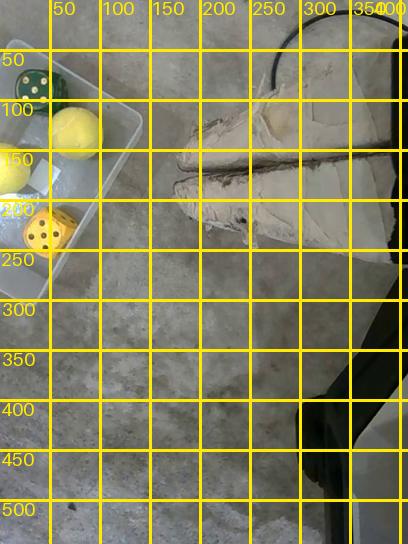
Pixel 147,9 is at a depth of 51.1 cm.
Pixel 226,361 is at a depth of 60.4 cm.
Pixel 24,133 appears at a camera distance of 54.3 cm.
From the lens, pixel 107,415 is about 62.5 cm away.
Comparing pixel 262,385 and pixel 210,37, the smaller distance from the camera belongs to pixel 210,37.
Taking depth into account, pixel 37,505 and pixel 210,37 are 69.6 cm apart.
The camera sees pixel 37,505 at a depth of 65.5 cm.
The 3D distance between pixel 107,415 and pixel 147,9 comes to 55.6 cm.
